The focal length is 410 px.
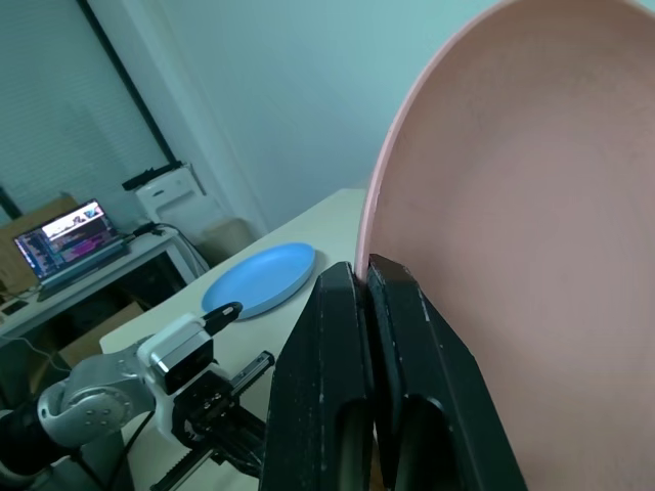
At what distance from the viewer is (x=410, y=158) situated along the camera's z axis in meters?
0.109

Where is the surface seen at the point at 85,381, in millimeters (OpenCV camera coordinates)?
(-190, 109, 321)

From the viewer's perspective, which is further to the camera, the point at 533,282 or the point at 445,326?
the point at 533,282

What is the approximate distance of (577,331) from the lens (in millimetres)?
134

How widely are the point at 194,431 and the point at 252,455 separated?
50 mm

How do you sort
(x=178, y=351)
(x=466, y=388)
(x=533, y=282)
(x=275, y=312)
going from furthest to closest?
(x=275, y=312), (x=178, y=351), (x=533, y=282), (x=466, y=388)

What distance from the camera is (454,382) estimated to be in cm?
6.1

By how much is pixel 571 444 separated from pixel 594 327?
0.127 feet

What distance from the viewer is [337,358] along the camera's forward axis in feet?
0.209

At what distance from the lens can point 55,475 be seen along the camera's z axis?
0.337 meters

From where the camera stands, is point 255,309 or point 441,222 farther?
point 255,309

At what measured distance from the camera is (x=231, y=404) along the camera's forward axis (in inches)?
11.11

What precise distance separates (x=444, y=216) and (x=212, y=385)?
228 mm

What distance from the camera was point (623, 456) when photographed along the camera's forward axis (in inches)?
5.02

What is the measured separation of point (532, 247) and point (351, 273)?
7.7 cm

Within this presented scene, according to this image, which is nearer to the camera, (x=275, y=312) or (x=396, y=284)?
(x=396, y=284)

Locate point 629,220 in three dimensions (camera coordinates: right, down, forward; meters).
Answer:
(0.112, -0.009, 0.146)

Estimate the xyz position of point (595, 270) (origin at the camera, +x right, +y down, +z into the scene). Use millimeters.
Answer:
(94, 9, 138)

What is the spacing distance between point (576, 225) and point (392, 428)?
0.372ft

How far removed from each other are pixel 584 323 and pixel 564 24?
0.097 metres

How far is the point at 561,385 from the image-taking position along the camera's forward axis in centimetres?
12.9

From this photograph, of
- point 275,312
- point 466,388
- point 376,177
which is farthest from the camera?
point 275,312

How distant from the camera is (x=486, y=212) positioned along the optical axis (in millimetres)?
125
